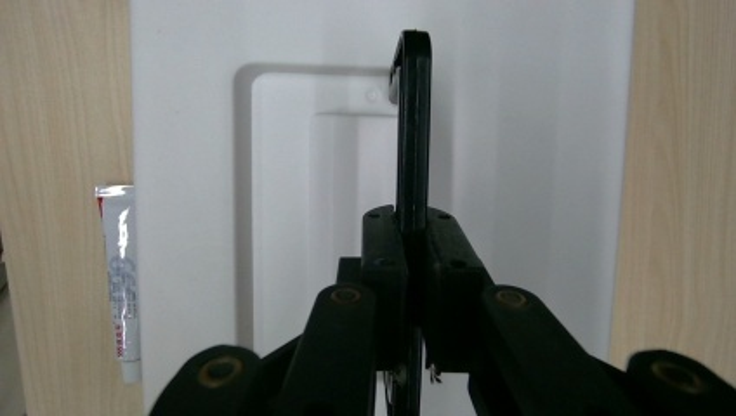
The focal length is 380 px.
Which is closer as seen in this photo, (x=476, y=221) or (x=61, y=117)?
(x=476, y=221)

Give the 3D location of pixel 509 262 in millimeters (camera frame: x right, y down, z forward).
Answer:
(62, 23, 163)

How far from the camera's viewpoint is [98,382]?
0.270m

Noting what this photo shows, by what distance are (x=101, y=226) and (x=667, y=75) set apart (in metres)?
0.440

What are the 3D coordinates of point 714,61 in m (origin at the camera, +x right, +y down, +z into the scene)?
(0.277, -0.118, 0.298)

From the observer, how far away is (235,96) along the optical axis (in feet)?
0.482

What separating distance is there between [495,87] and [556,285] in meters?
0.089

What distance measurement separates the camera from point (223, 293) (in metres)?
0.162

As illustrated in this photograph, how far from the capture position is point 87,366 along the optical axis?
0.268 m

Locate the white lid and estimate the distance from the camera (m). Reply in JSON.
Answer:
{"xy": [540, 156], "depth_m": 0.158}

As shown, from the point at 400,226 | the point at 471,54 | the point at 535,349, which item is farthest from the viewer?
the point at 471,54

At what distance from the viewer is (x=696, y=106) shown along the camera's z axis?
301mm

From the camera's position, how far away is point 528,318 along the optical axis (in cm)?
6.6

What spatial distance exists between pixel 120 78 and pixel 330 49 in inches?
7.26

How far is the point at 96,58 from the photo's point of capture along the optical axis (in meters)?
0.247

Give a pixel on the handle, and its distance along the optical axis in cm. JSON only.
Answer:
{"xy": [414, 122], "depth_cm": 8.9}

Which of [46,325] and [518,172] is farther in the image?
[46,325]

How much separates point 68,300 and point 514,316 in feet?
1.012

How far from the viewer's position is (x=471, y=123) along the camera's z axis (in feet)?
0.503

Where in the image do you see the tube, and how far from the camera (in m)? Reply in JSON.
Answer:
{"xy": [120, 279], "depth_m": 0.247}
